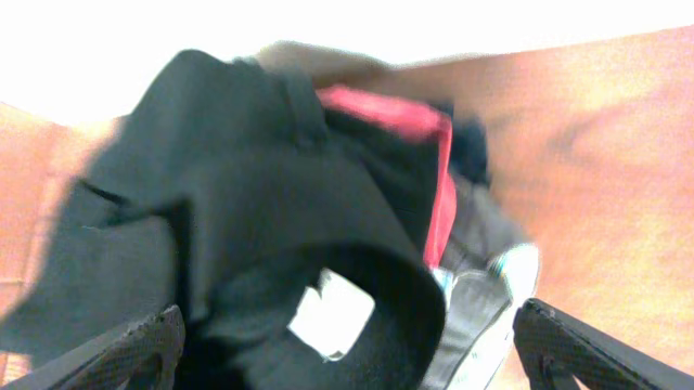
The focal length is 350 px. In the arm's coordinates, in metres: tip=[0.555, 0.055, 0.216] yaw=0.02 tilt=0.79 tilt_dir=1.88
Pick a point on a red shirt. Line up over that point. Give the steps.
Red shirt: at (386, 112)
Spot straight below the gripper: (419, 307)
Gap right in the image ≈ -0.006 m
Gap up in the image ≈ 0.126 m
Image right, in the arm's axes = (cos(yaw), sin(yaw)) = (cos(0.02), sin(0.02)) = (1.000, 0.020)
Image up, in the arm's axes = (-sin(yaw), cos(yaw)) = (-0.020, 1.000)
Move = gap right × image right + gap up × image up = -0.006 × (1.000, 0.020) + 0.126 × (-0.020, 1.000) = (-0.009, 0.126) m
Goal = tip + move = (0.555, 0.055) + (-0.009, 0.126) = (0.546, 0.181) m
Distance to move = √((-0.009)² + 0.126²) = 0.126 m
Lined up before the move (within 0.02 m)? 0.126 ≥ 0.02, so no
